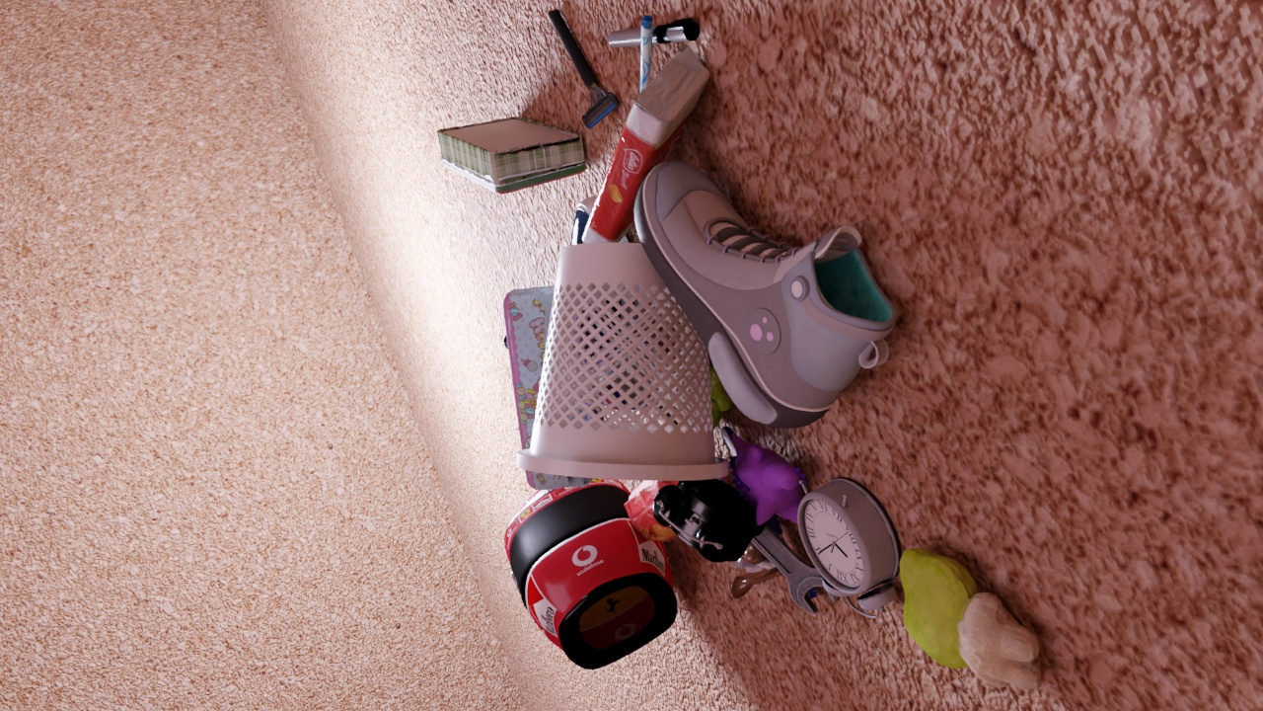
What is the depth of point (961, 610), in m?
0.623
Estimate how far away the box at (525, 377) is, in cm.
95.4
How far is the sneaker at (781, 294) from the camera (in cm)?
69.1
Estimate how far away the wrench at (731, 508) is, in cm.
89.4
